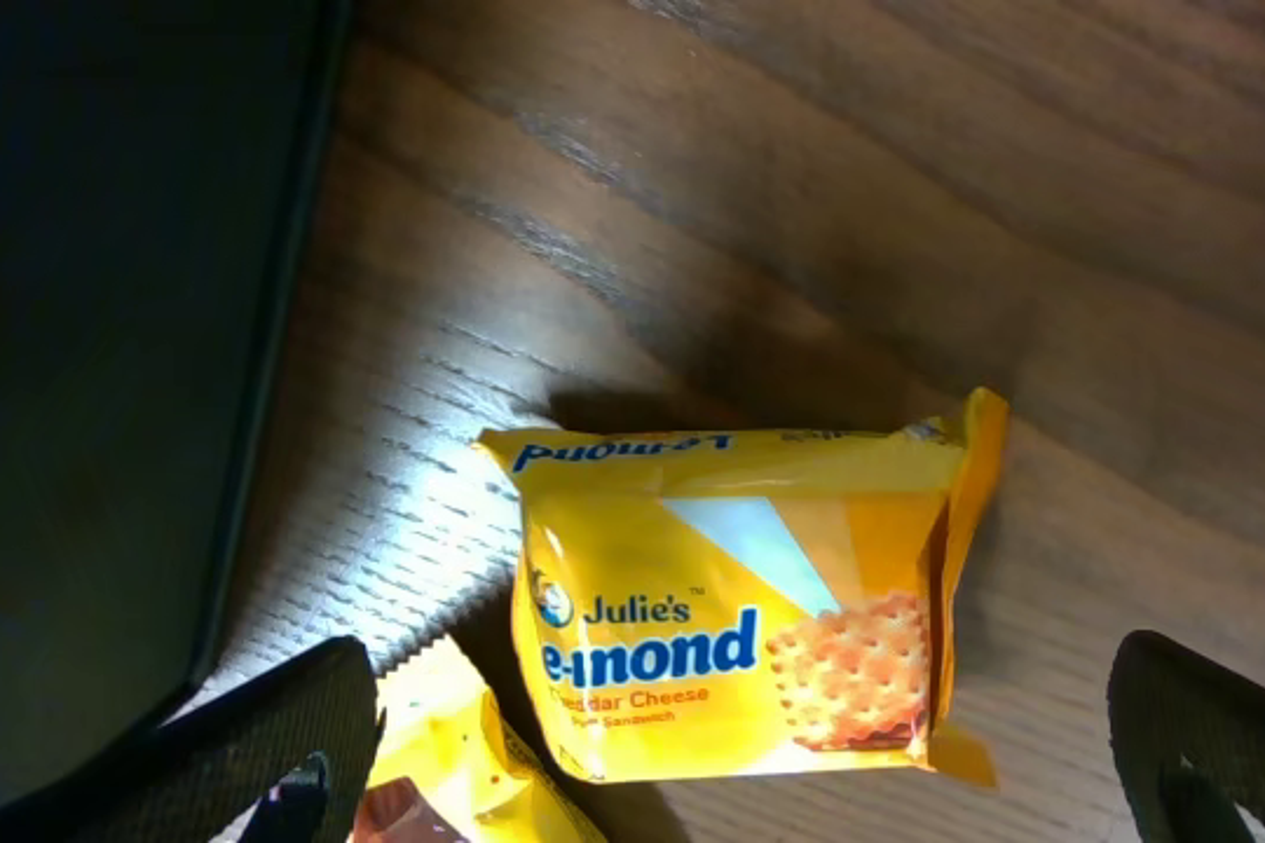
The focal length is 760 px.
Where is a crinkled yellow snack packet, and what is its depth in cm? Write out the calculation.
Position in the image: (746, 553)
Edges: (740, 774), (742, 432)
Span in pixels = sqrt((742 - 740)^2 + (774 - 432)^2) = 342 px
True span: about 5.0 cm
Depth = focal length * true span / span in pixels = 760 * 5.0 / 342 = 11.1 cm
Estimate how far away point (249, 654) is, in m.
0.142
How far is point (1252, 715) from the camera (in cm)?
7.1
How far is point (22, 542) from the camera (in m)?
0.089
